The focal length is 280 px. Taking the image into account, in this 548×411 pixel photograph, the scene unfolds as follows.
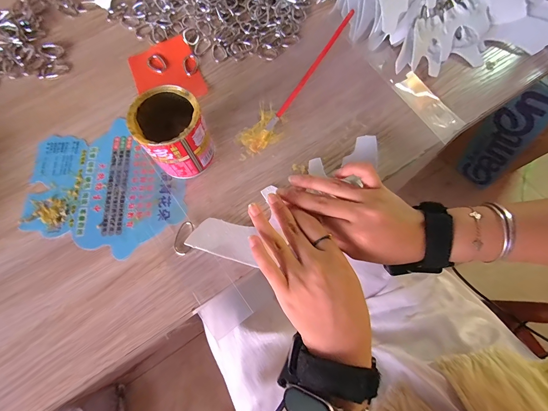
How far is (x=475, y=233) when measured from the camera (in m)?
0.26

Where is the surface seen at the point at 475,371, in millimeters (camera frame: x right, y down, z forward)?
(235, 193, 329)

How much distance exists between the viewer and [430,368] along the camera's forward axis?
0.34 meters

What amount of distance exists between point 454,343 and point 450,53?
372 mm

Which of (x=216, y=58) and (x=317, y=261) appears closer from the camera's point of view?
(x=317, y=261)

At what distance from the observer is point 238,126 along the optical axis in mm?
328

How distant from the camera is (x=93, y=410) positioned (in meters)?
0.79

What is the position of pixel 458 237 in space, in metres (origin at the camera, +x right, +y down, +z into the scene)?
(0.176, 0.030, 0.269)

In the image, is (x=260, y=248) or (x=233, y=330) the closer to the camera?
(x=260, y=248)

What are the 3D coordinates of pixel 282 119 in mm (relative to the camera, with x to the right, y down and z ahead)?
(10, -101, 331)

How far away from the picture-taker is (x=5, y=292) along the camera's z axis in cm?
26.9

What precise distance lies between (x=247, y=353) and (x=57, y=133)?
1.212ft

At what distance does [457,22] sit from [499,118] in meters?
0.59

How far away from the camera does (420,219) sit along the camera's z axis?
0.27 m

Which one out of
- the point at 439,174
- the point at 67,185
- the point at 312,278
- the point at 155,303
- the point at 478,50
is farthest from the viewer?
the point at 439,174

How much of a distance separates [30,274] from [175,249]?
0.14 metres

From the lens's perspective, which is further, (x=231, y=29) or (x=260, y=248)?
(x=231, y=29)

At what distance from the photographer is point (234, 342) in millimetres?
405

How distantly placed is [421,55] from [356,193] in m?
0.21

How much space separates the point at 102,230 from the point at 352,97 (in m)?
0.31

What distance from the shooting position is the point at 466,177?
3.297 ft

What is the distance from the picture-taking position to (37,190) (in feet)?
0.99

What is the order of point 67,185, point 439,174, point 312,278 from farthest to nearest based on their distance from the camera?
1. point 439,174
2. point 67,185
3. point 312,278
